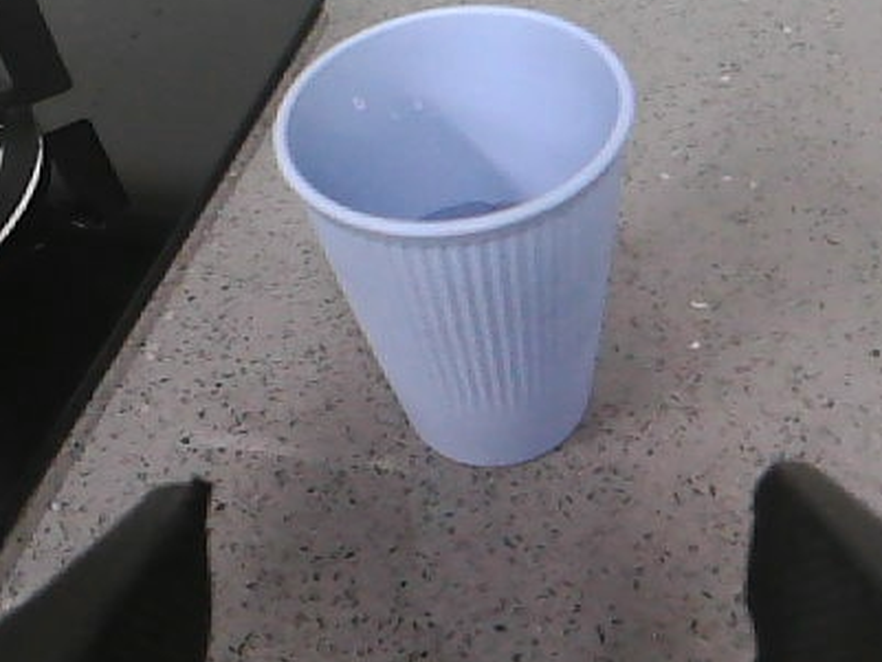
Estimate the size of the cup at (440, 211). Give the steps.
True span ≈ 11.2 cm
Edge pixels: (409, 420), (471, 7)
Span in the image = sqrt((471 - 409)^2 + (420 - 7)^2) = 418 px
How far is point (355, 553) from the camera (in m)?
0.29
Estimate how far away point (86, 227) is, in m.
0.39
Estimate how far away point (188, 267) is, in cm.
37.4
